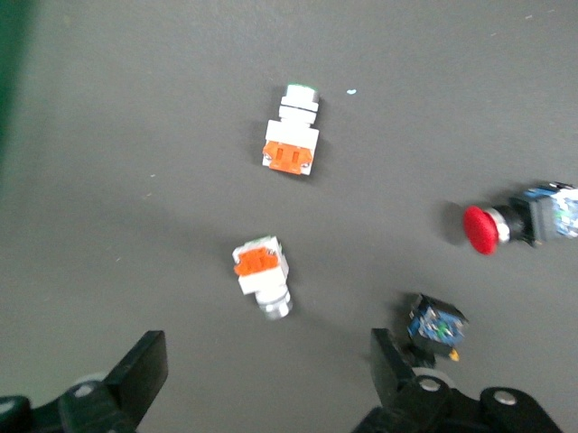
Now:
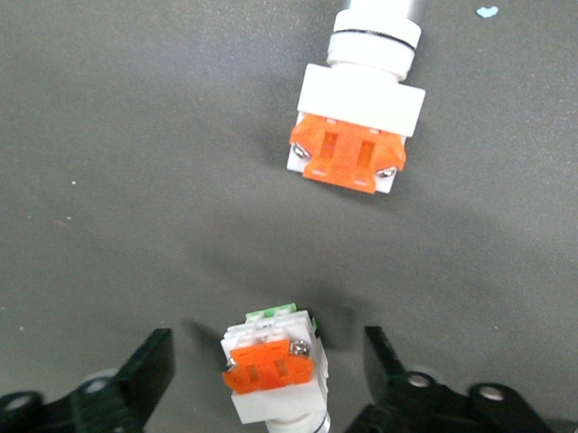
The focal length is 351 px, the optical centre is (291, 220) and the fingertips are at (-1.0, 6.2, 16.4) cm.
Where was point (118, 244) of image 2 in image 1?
[177, 208]
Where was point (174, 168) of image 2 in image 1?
[206, 166]
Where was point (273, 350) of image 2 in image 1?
[258, 253]
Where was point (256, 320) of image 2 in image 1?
[250, 243]
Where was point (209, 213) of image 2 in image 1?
[225, 189]
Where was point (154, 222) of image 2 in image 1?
[196, 195]
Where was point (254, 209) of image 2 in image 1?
[247, 186]
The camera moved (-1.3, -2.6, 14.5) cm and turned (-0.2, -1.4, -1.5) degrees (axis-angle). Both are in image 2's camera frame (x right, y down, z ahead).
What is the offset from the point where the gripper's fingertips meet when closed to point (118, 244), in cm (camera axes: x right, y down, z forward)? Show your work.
In image 1: (177, 208)
Lens distortion: small
With the camera's turn undone = (177, 208) rotated by (0.2, 1.4, 1.5) degrees = (187, 204)
Shift in x = 187 − 118 = 69 px
Pixels from centre = 187 − 291 = -104 px
Depth = (focal length × move right − pixels from centre × move ahead) ÷ shift = (351 × (-1.3) − (-104) × 14.5) ÷ 69 = (-456.3 − (-1508)) ÷ 69 = 1051.7 ÷ 69 = 15.2 cm
Right of the camera = (x − centre x) × depth ÷ focal length = (118 − 291) × 15.2 ÷ 351 = -7.5 cm
Down from the camera = (y − centre y) × depth ÷ focal length = (244 − 220) × 15.2 ÷ 351 = 1.0 cm
From the fingertips = (right, down, depth) − fingertips = (-7.5, 1.0, 15.2) − (-1.0, 6.2, 16.4) = (-6.5, -5.2, -1.2) cm
Between the fingers? no
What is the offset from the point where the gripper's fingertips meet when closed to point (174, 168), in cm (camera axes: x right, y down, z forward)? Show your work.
In image 1: (206, 166)
Lens distortion: small
With the camera's turn undone = (206, 166) rotated by (0.2, 1.4, 1.5) degrees = (216, 163)
Shift in x = 216 − 174 = 42 px
Pixels from centre = 216 − 291 = -75 px
Depth = (focal length × move right − pixels from centre × move ahead) ÷ shift = (351 × (-1.3) − (-75) × 14.5) ÷ 42 = (-456.3 − (-1087.5)) ÷ 42 = 631.2 ÷ 42 = 15.0 cm
Right of the camera = (x − centre x) × depth ÷ focal length = (174 − 291) × 15.0 ÷ 351 = -5.0 cm
Down from the camera = (y − centre y) × depth ÷ focal length = (168 − 220) × 15.0 ÷ 351 = -2.2 cm
From the fingertips = (right, down, depth) − fingertips = (-5.0, -2.2, 15.0) − (-1.0, 6.2, 16.4) = (-4.0, -8.4, -1.4) cm
Between the fingers? no
